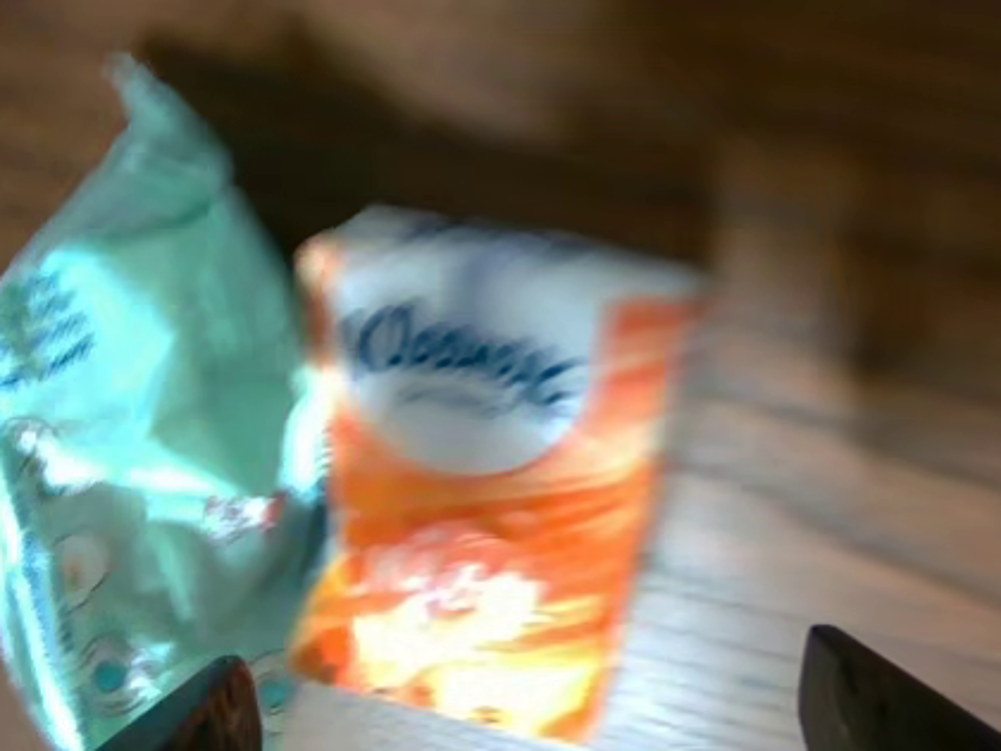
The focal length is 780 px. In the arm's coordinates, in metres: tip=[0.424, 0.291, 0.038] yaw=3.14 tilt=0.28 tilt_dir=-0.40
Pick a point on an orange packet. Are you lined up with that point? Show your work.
Orange packet: pixel (499, 334)
Spot straight below the gripper: (541, 621)
Gap right in the image: about -0.006 m
Gap up in the image: about 0.042 m
Image right, in the arm's axes = (cos(yaw), sin(yaw)) = (cos(3.14), sin(3.14)) = (-1.000, 0.002)
Image up, in the arm's axes = (-sin(yaw), cos(yaw)) = (-0.002, -1.000)
Move = gap right * image right + gap up * image up = -0.006 * (-1.000, 0.002) + 0.042 * (-0.002, -1.000) = (0.006, -0.042) m
New position = tip + move = (0.424, 0.291) + (0.006, -0.042) = (0.430, 0.249) m
Distance to move = sqrt(0.006^2 + (-0.042)^2) = 0.042 m
Lined up (within 0.02 m)? 0.042 >= 0.02, so no
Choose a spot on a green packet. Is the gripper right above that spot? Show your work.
Green packet: pixel (134, 406)
Spot straight below the gripper: (541, 621)
Gap right in the image: about -0.055 m
Gap up in the image: about 0.031 m
Image right, in the arm's axes = (cos(yaw), sin(yaw)) = (cos(3.14), sin(3.14)) = (-1.000, 0.002)
Image up, in the arm's axes = (-sin(yaw), cos(yaw)) = (-0.002, -1.000)
Move = gap right * image right + gap up * image up = -0.055 * (-1.000, 0.002) + 0.031 * (-0.002, -1.000) = (0.055, -0.031) m
New position = tip + move = (0.424, 0.291) + (0.055, -0.031) = (0.479, 0.260) m
Distance to move = sqrt(0.055^2 + (-0.031)^2) = 0.063 m
Lined up (within 0.02 m)? 0.063 >= 0.02, so no
